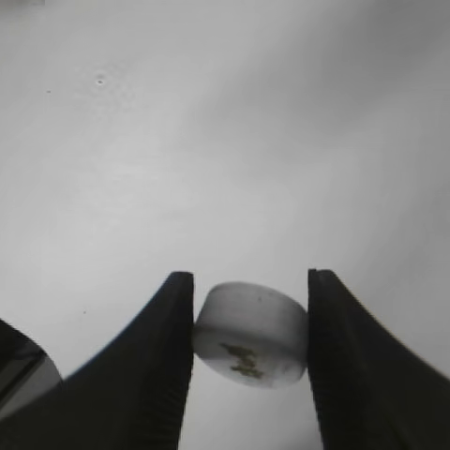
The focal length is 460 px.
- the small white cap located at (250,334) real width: 2.7 centimetres
